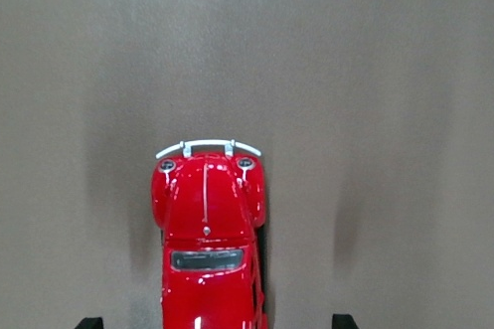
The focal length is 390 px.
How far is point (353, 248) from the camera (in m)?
0.174
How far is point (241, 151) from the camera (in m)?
0.166
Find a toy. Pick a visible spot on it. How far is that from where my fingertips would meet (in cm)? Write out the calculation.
Where the fingertips would meet: pixel (220, 323), depth ≈ 16.4 cm
Toy: pixel (210, 273), depth ≈ 14.1 cm
Ahead = object depth − fingertip depth = 14.1 − 16.4 = -2.3 cm
Right of the fingertips ≈ -0.2 cm
Down from the fingertips ≈ -2.7 cm
Total distance = √(ahead² + right² + down²) = √((-2.3)² + (-0.2)² + (-2.7)²) = 3.6 cm
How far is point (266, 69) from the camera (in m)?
0.162
